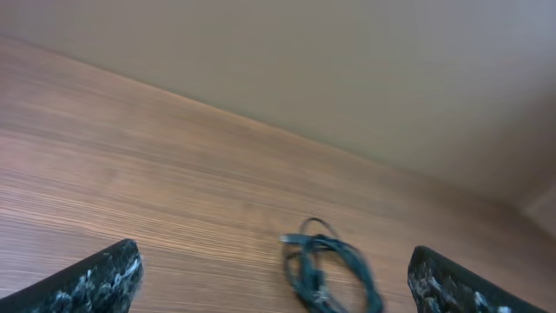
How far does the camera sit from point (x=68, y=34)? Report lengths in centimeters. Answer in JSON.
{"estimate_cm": 51.0}

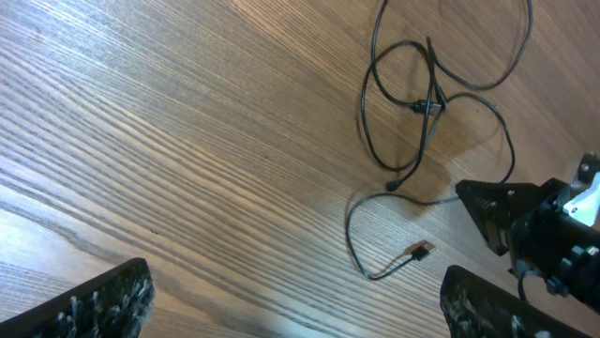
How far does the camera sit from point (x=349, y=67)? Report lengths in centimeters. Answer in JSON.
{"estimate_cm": 31.0}

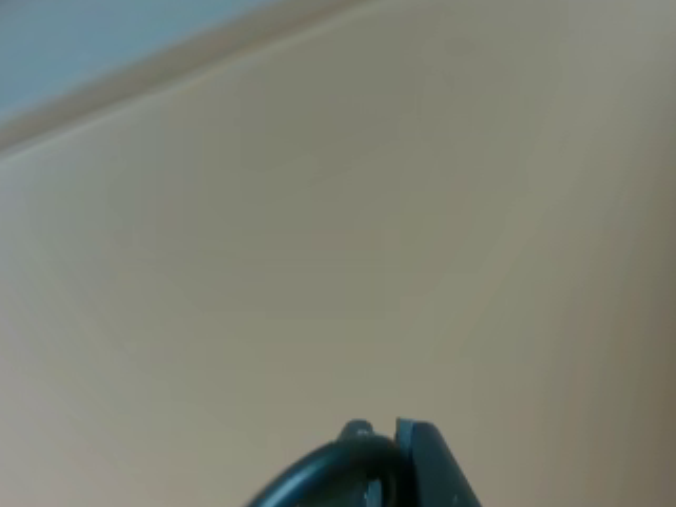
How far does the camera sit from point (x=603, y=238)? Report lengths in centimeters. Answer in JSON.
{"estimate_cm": 50.9}

